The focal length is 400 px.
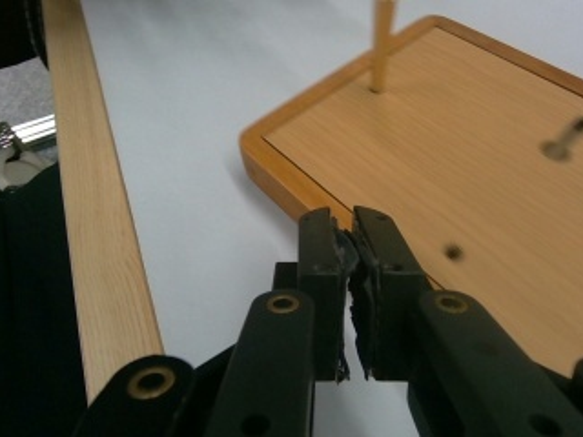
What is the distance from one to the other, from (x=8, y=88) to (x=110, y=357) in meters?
1.463

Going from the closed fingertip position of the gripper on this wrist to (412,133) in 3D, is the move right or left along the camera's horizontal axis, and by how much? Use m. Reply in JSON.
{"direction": "right", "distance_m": 0.030}

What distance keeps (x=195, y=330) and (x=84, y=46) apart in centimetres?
18.9

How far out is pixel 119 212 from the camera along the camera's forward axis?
0.166 m

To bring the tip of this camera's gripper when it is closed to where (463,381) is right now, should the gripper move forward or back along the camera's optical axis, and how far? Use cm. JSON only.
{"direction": "back", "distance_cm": 6.0}

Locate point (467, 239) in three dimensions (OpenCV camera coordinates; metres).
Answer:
(0.053, 0.006, 0.118)

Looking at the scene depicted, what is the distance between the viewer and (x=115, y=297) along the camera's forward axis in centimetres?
14.5

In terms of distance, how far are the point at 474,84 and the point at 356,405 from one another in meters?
0.127

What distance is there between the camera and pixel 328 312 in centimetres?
7.3

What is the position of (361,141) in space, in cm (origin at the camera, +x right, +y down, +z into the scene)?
(2.5, -2.8, 14.2)

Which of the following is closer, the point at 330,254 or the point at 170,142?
the point at 330,254

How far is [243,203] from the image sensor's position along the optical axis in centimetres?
16.0

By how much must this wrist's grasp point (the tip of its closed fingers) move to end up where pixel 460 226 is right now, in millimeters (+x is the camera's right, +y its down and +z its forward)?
(38, -4, 8)

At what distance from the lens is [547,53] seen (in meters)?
0.198

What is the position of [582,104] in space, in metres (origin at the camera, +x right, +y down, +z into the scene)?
(0.110, -0.043, 0.143)

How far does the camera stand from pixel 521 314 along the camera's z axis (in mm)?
105

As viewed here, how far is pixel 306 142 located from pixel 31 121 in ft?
4.251

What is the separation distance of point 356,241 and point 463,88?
102 millimetres

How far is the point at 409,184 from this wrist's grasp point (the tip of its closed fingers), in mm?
36

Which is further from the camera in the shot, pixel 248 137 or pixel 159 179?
pixel 159 179

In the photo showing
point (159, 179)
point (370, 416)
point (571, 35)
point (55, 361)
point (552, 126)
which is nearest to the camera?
point (370, 416)

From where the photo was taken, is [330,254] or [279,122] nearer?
[330,254]

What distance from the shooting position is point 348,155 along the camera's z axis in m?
0.139

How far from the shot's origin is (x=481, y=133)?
14.0 cm

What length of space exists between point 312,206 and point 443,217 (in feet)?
0.137

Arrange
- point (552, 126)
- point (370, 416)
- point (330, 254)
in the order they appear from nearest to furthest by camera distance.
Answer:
point (330, 254)
point (370, 416)
point (552, 126)

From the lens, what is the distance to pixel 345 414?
11.5 centimetres
